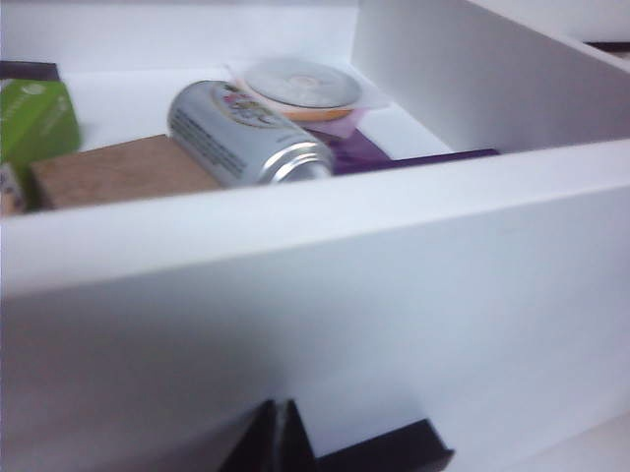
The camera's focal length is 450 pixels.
If you measured from the camera, would the brown board near (119, 170) or the sleeve near (300, 88) be closer?
=> brown board
Please estimate how far pixel (36, 291) lies from the sleeve near (300, 88). Measure in centimetres.
=> 42.7
What's the distance from my viewpoint to pixel (459, 92) in centimetres?
=> 38.5
Distance from the green box near (34, 118) to the brown board near (119, 170) in centimetres?
=> 6.2
what is distance of the green box near (34, 118) to the camera
Measure in centimetres.
=> 26.0
Which is the more faraway one, pixel (525, 224) or pixel (36, 291)?
=> pixel (525, 224)
Measure the straight-line distance from pixel (526, 267) to pixel (459, 92). Measure in centimetres.
=> 32.0
